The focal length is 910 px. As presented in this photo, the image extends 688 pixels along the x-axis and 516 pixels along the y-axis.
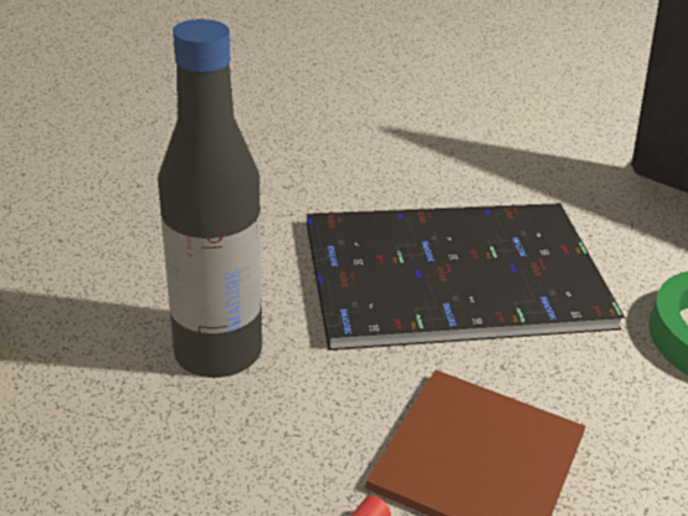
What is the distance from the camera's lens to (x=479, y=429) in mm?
572

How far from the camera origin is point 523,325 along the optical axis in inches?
25.43

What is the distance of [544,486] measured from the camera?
21.21 inches

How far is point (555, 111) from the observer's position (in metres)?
0.93

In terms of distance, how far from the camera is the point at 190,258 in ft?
1.81

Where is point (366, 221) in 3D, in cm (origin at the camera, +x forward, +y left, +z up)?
(73.7, -1.9, 2.9)

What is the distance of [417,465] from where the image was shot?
54.8 centimetres

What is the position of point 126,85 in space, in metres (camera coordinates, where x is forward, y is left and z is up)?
(0.926, 0.217, 0.173)

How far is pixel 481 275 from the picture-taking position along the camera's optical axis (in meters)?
0.69

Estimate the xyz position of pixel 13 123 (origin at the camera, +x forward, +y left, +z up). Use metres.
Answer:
(0.857, 0.302, 0.123)

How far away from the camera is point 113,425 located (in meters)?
0.58

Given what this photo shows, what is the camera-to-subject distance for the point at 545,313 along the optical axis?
2.150 ft
